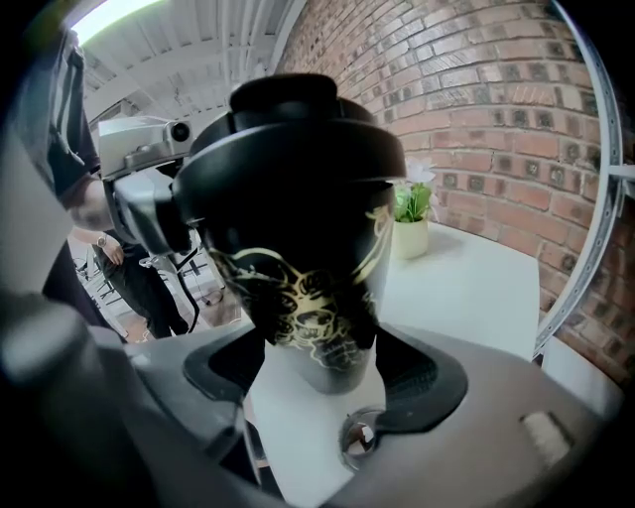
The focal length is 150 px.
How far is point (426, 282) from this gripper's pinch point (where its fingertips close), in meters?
0.227

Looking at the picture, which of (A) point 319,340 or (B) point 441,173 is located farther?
(B) point 441,173

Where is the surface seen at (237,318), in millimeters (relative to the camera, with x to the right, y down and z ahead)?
(-777, 651, 1235)

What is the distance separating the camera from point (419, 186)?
0.222m

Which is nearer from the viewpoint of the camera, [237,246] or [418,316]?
[237,246]

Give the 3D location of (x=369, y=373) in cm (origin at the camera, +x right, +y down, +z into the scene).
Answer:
(5.2, 13.1, 12.8)

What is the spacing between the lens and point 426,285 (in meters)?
0.220

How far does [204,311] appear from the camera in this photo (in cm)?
135.6

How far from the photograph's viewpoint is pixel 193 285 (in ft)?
5.591

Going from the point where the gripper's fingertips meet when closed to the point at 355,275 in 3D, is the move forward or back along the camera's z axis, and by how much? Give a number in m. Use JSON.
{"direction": "back", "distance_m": 0.058}

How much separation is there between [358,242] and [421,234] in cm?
30.8

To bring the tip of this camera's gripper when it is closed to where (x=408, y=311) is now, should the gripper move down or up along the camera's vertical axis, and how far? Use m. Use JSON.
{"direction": "down", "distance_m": 0.034}

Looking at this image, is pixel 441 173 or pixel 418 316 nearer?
pixel 418 316

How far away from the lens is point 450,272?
0.230 meters

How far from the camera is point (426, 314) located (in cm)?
17.5

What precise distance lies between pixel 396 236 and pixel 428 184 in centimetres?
11.7

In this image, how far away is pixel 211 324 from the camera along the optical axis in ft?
3.866

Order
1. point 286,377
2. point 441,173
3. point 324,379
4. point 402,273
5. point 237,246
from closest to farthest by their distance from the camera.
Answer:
1. point 237,246
2. point 324,379
3. point 286,377
4. point 402,273
5. point 441,173

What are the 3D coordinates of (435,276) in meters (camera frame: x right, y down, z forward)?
(0.211, 0.048, 0.233)

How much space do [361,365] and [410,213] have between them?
0.917 ft

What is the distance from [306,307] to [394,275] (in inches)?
10.15

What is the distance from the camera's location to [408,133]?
404mm

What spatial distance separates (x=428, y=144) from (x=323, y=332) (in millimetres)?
595

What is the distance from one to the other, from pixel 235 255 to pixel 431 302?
0.255 metres

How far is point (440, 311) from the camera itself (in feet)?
0.562

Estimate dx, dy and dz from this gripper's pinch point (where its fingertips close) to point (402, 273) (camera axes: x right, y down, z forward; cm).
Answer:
(16.3, -0.9, 15.6)

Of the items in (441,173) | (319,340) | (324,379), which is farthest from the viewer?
(441,173)
